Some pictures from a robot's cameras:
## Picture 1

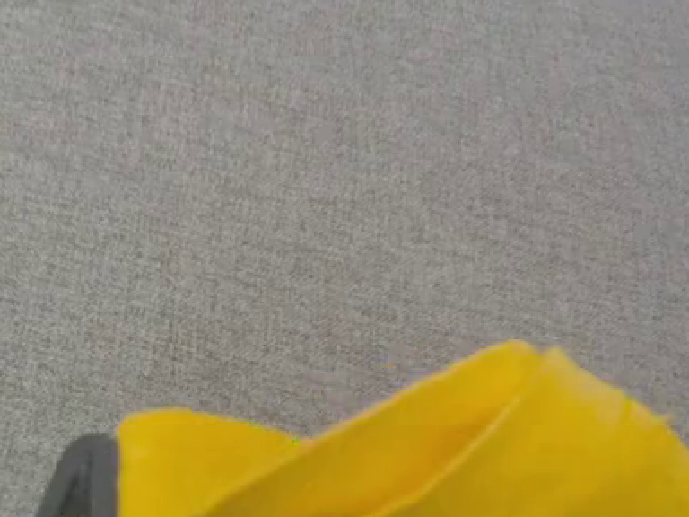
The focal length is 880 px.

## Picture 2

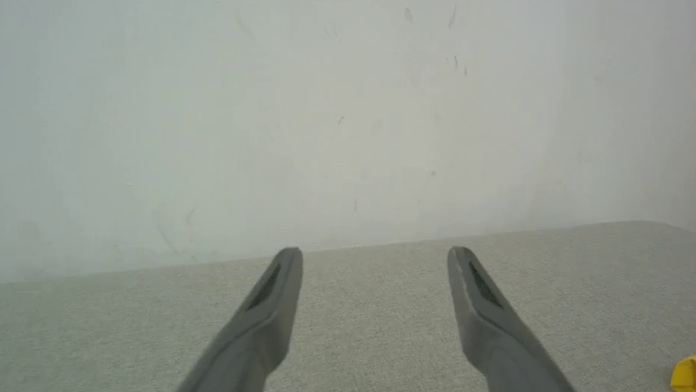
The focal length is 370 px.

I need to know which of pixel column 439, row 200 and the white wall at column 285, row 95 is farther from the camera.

pixel column 439, row 200

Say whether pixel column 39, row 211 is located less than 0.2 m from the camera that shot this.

no

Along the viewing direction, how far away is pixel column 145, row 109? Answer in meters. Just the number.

0.459

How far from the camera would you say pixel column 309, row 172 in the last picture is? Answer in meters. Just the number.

0.535

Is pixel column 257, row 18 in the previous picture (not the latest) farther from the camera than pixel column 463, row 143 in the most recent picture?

no

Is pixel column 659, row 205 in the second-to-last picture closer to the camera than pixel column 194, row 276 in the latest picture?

yes

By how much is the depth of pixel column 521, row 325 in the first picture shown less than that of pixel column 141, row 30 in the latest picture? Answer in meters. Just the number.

0.209

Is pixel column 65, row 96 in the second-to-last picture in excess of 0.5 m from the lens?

no

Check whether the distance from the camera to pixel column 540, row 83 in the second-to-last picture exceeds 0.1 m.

yes

